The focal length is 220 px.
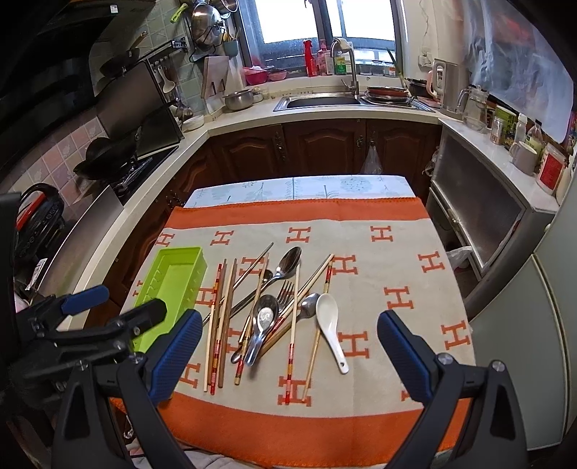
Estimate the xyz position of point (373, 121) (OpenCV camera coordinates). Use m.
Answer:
(0.368, -0.555, 0.796)

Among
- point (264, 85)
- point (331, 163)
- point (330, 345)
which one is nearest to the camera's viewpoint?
point (330, 345)

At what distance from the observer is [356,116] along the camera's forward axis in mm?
785

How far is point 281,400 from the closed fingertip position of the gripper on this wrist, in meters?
0.213

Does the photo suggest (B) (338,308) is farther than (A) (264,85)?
No

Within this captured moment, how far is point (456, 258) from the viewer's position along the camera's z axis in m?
0.647

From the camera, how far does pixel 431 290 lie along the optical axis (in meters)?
0.324

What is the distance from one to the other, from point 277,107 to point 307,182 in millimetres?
642

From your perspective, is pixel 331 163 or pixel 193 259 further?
pixel 331 163

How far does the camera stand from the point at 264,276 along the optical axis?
15.47 inches

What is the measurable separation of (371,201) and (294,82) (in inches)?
44.88

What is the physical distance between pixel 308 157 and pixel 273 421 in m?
0.993

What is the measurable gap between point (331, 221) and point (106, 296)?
16.98 inches

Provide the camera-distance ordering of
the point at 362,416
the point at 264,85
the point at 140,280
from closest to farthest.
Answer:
the point at 362,416 → the point at 140,280 → the point at 264,85

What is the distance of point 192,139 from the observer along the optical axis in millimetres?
809

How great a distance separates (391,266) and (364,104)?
0.855m

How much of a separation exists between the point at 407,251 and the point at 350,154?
70.3cm

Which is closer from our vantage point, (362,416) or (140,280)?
(362,416)

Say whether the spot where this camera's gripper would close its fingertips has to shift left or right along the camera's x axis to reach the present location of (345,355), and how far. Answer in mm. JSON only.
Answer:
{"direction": "right", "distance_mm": 80}

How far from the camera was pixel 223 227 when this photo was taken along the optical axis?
1.681ft

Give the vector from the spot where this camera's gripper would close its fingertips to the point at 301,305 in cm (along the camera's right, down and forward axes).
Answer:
(1.8, 5.5, 21.8)

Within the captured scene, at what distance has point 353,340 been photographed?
0.982 ft

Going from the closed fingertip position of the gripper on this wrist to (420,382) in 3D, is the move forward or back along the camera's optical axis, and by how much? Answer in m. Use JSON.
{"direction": "back", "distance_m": 0.065}

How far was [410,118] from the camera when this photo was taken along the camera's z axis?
0.744 meters

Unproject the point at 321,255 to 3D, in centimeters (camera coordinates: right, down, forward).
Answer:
(6.0, 1.4, 41.5)

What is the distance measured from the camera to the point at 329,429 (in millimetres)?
216

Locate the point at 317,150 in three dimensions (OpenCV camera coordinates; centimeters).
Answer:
(12.9, -44.8, 94.0)
